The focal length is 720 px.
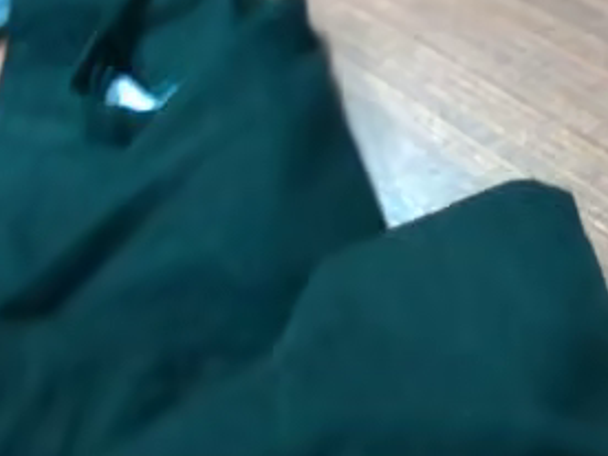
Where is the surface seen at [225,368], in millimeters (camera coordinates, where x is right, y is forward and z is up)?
(-24, 231, -45)

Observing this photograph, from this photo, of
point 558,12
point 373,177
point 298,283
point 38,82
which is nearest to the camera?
point 298,283

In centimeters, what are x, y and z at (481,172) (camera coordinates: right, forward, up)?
(6.5, 25.6, 2.0)

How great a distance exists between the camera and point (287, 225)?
25.2cm

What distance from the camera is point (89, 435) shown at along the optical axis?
8.96 inches

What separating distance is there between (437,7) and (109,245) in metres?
0.173

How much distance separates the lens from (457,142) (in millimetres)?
268

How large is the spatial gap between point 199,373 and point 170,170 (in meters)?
0.083

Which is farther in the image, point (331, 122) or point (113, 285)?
point (331, 122)

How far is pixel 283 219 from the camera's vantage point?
0.833 feet

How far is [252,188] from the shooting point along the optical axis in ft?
0.865

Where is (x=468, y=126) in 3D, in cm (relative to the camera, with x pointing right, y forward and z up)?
(6.3, 27.1, 3.9)

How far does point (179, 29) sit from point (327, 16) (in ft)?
0.214

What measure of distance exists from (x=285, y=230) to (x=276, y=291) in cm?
2.3

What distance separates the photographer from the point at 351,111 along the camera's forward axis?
11.48 inches

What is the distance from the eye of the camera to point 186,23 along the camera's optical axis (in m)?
0.320

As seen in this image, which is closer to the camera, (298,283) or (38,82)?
(298,283)

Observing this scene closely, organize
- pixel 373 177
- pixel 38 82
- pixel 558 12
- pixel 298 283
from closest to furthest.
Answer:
pixel 298 283 → pixel 373 177 → pixel 558 12 → pixel 38 82

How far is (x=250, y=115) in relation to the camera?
0.935ft

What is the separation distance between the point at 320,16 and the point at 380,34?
33mm

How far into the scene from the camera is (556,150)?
0.254m

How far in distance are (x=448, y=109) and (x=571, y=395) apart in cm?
13.5

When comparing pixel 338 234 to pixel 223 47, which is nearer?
pixel 338 234
